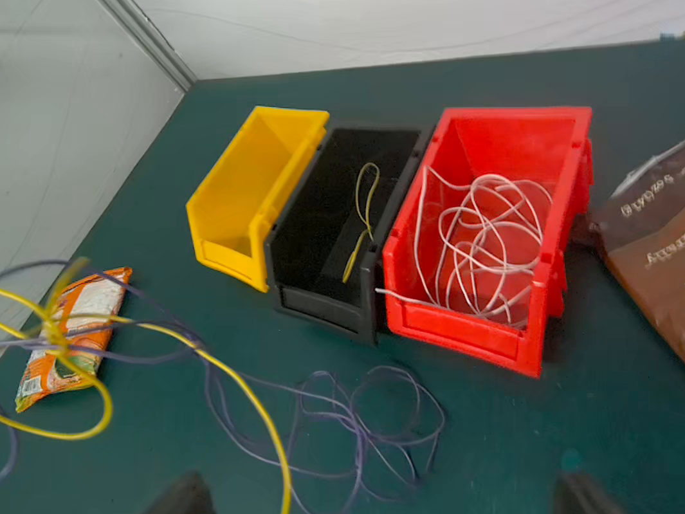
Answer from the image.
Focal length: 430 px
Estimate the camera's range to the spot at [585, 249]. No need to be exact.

35 cm

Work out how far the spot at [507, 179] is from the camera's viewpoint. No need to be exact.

39 cm

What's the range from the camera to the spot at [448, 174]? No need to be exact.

38 cm

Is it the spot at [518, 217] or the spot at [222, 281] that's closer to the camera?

the spot at [518, 217]

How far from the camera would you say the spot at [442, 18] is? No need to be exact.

55 cm

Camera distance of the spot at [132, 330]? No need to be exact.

56 cm

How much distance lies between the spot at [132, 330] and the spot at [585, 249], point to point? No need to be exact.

52 cm

